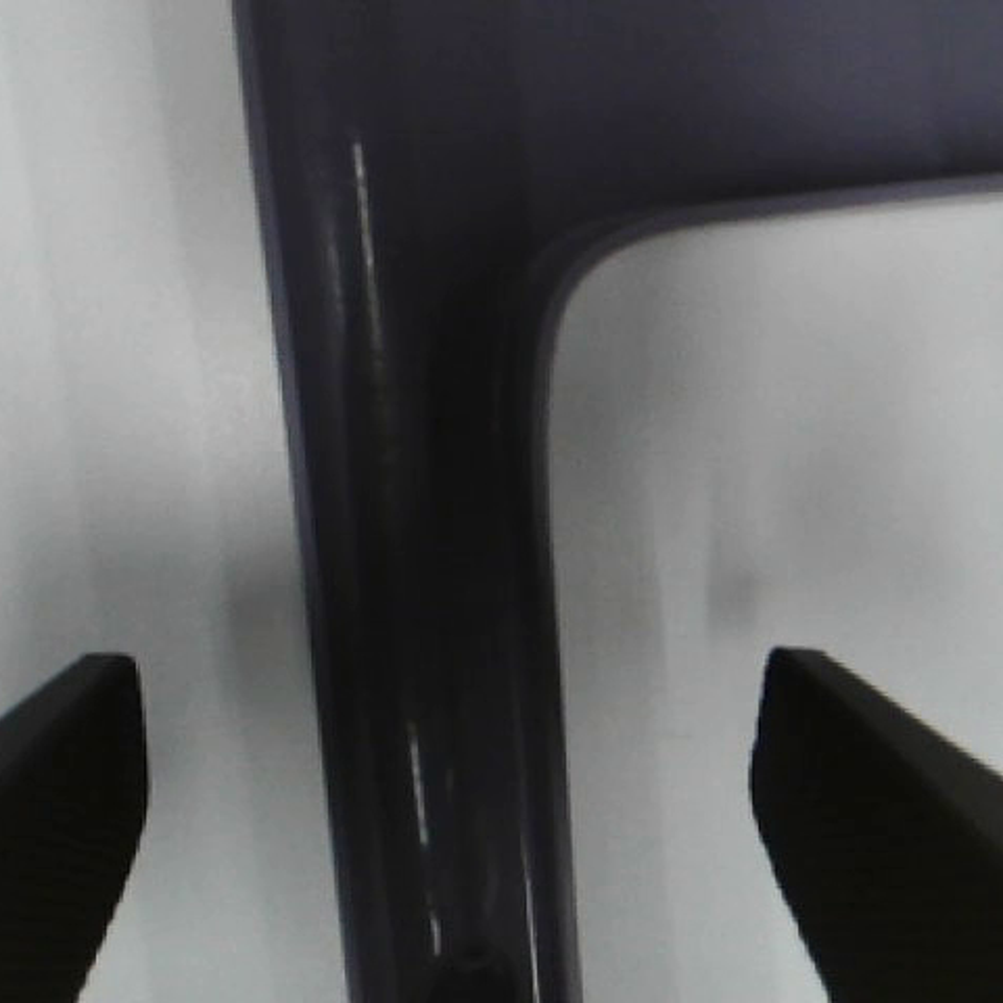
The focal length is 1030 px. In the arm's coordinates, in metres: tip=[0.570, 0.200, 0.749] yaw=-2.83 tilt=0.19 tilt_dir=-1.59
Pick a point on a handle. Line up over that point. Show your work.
Handle: pixel (412, 521)
Spot straight below the gripper: (438, 666)
Gap right in the picture ≈ -0.003 m
Gap up in the picture ≈ 0.020 m
Picture right, in the arm's axes = (cos(yaw), sin(yaw)) = (cos(-2.83), sin(-2.83)) = (-0.952, -0.307)
Picture up, in the arm's axes = (-sin(yaw), cos(yaw)) = (0.307, -0.952)
Move = gap right × picture right + gap up × picture up = -0.003 × (-0.952, -0.307) + 0.020 × (0.307, -0.952) = (0.009, -0.018) m
New position = tip + move = (0.570, 0.200) + (0.009, -0.018) = (0.579, 0.182) m
Distance to move = √(0.009² + (-0.018)²) = 0.02012 m
Lined up already (within 0.02 m)? 0.02012 ≥ 0.02, so no
